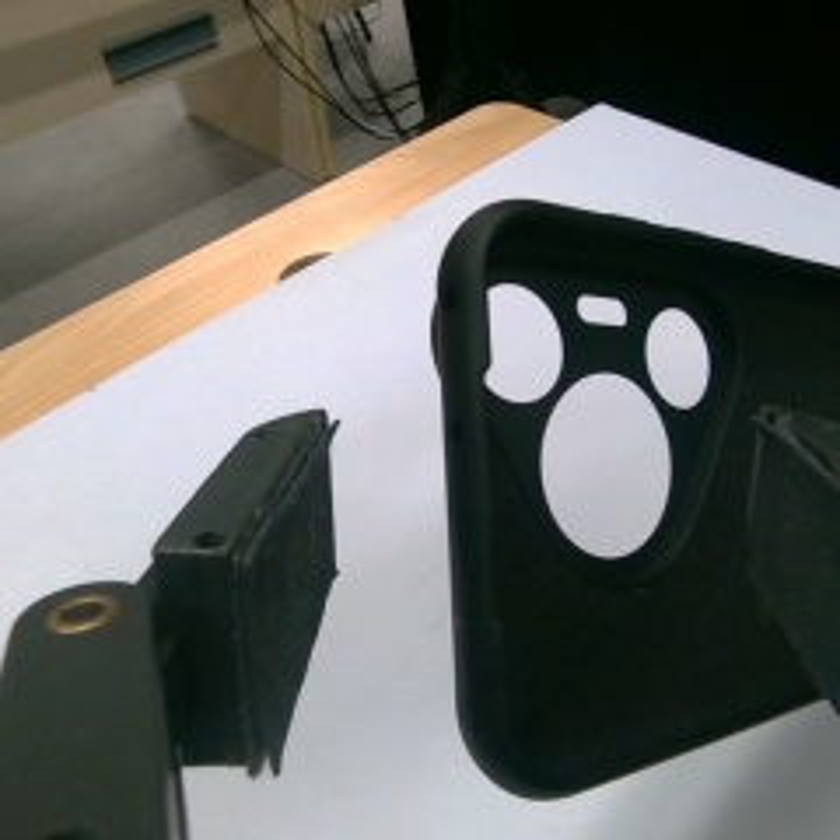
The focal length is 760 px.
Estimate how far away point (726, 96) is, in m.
1.153
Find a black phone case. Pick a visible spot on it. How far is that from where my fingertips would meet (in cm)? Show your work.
Where the fingertips would meet: pixel (529, 469), depth ≈ 11.4 cm
Black phone case: pixel (624, 656), depth ≈ 11.0 cm
Ahead = object depth - fingertip depth = 11.0 - 11.4 = -0.4 cm
Right of the fingertips ≈ 1.4 cm
Down from the fingertips ≈ 2.7 cm
Straight-line distance = √(ahead² + right² + down²) = √((-0.4)² + 1.4² + 2.7²) = 3.1 cm
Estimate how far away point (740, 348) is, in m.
0.135
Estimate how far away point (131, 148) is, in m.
1.860
